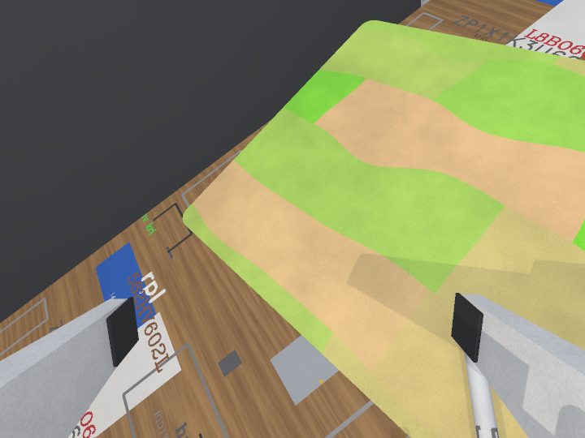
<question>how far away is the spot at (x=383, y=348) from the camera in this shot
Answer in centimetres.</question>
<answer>17.1 cm.</answer>
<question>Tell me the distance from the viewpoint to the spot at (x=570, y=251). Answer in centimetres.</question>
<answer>16.5 cm.</answer>
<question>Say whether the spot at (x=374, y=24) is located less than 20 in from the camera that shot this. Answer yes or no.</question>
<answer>Yes.</answer>
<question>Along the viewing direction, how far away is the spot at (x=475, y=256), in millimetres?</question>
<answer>178 mm.</answer>
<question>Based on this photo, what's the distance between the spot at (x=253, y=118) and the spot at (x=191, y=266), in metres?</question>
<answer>0.321 m.</answer>
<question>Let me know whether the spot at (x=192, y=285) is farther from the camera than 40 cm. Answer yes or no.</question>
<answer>No.</answer>
